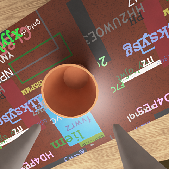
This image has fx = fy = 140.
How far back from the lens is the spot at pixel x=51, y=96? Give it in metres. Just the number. 0.240
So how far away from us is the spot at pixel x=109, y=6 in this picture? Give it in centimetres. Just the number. 27.8
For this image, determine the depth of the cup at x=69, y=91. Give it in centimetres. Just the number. 30.6
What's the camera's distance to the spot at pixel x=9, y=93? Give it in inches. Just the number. 13.0
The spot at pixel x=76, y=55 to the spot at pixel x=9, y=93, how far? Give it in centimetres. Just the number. 17.4
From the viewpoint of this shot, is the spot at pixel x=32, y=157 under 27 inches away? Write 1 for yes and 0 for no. 1
